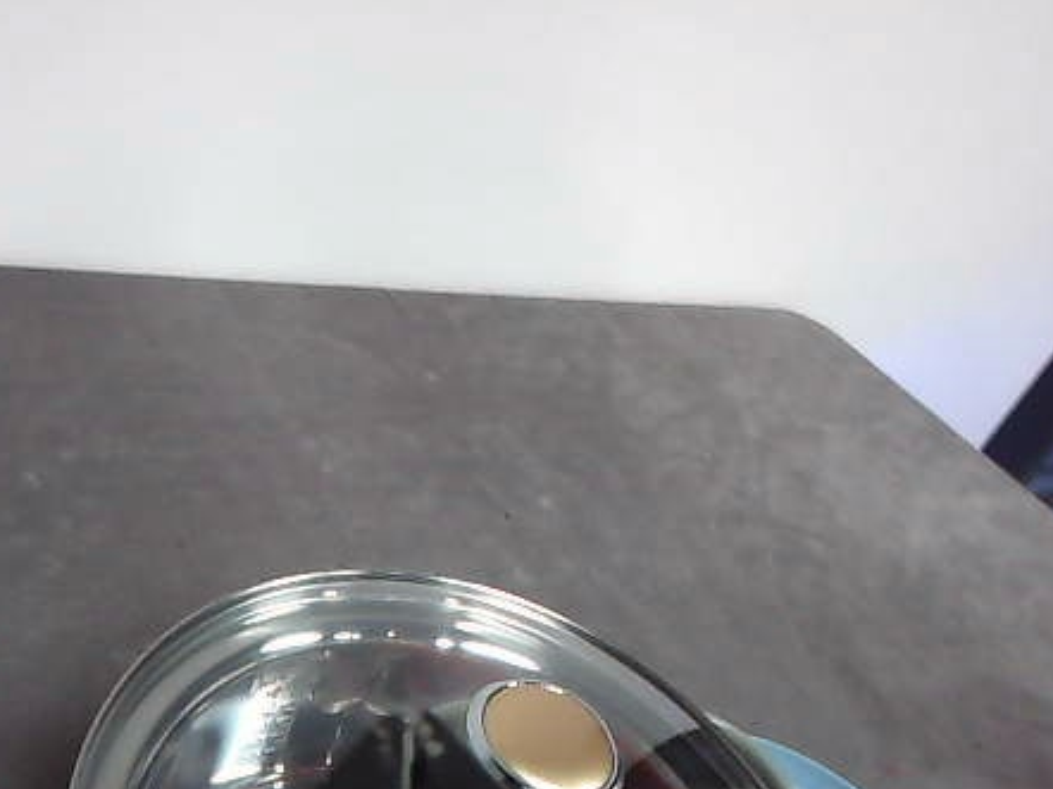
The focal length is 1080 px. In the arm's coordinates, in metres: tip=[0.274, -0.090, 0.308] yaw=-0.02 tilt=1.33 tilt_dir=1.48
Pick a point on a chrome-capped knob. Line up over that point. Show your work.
Chrome-capped knob: at (551, 747)
Going straight down, the gripper lands: below the picture
Error right in the picture ≈ 0.068 m
Error up in the picture ≈ 0.106 m
Picture right, in the arm's axes = (cos(yaw), sin(yaw)) = (cos(-0.02), sin(-0.02)) = (1.000, -0.020)
Picture up, in the arm's axes = (-sin(yaw), cos(yaw)) = (0.020, 1.000)
Move = error right × picture right + error up × picture up = 0.068 × (1.000, -0.020) + 0.106 × (0.020, 1.000) = (0.070, 0.105) m
Target = tip + move = (0.274, -0.090) + (0.070, 0.105) = (0.344, 0.015) m
Distance to move = √(0.070² + 0.105²) = 0.126 m
Lined up before the move (within 0.02 m)? 0.126 ≥ 0.02, so no
